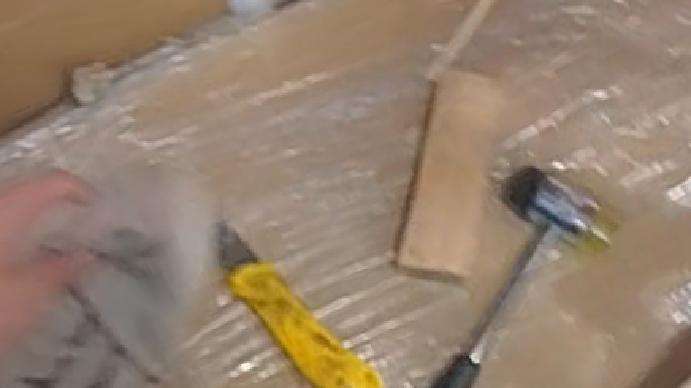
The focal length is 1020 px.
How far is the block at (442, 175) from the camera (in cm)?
76.2
